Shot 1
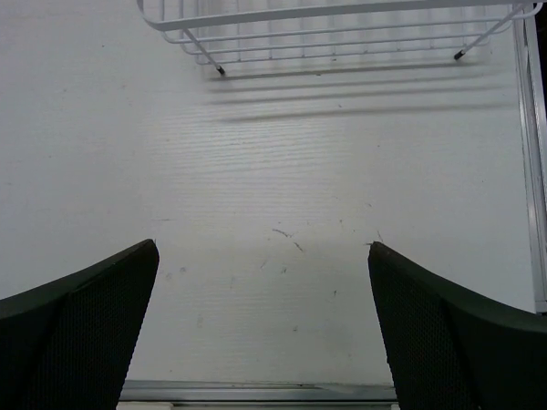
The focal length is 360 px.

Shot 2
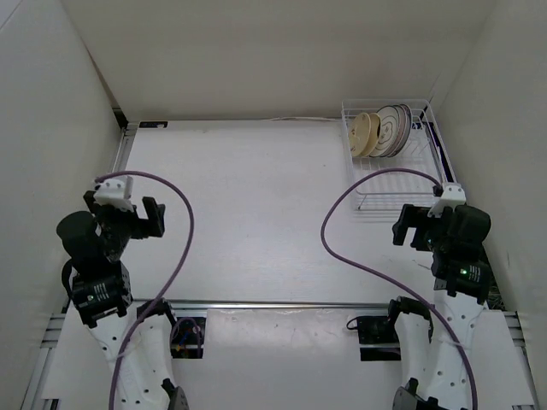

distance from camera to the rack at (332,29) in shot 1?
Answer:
Roughly 14.0 in.
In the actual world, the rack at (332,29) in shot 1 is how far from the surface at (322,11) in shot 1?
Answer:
About 4.8 in apart.
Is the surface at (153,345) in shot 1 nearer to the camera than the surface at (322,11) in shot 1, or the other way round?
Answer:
The surface at (322,11) in shot 1, it seems.
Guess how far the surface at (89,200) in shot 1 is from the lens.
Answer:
Maybe 14.4 in.
